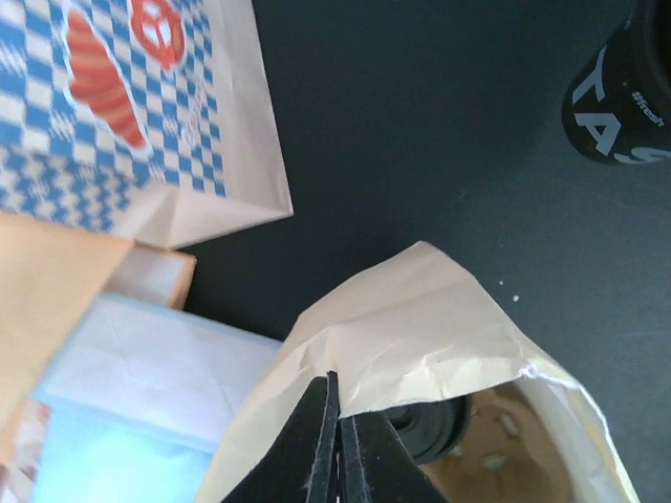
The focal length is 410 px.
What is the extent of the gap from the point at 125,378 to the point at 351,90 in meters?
0.34

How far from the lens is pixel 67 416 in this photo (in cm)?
38.7

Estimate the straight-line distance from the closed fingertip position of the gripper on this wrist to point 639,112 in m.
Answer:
0.18

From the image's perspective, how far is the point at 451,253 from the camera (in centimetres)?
36.4

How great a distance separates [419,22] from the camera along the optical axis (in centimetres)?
38.8

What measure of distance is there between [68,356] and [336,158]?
1.007ft

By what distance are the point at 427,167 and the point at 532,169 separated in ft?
0.29

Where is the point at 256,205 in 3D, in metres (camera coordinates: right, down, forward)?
(-0.074, -0.044, 0.373)

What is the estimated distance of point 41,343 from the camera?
35.7 centimetres

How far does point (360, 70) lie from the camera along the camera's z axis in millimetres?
401

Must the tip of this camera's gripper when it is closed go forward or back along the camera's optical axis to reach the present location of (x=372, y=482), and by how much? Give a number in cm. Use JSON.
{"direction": "back", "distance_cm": 4.3}

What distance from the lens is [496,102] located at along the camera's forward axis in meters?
0.36

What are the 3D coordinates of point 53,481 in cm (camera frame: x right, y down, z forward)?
(-27.0, 21.7, 38.8)

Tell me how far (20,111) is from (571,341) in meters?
0.39

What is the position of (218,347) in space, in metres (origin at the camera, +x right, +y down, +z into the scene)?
(-0.112, 0.087, 0.385)

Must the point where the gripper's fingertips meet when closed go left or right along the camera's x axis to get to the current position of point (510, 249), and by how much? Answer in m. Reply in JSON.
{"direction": "right", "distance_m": 0.147}

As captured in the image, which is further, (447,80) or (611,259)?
(447,80)

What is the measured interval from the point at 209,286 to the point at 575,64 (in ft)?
1.31

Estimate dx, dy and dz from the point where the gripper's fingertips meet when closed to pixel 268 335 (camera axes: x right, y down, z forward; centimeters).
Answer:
(-6.8, 4.8, 31.1)

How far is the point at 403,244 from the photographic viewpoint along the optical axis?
377 millimetres

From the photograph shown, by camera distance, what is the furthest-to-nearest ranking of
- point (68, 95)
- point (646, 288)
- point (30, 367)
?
point (30, 367) → point (646, 288) → point (68, 95)

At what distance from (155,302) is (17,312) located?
112mm

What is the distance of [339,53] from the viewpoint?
0.41 m

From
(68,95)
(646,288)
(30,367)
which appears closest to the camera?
(68,95)

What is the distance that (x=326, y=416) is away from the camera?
0.232ft

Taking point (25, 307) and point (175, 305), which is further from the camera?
point (175, 305)

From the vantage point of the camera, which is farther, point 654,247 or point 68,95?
point 654,247
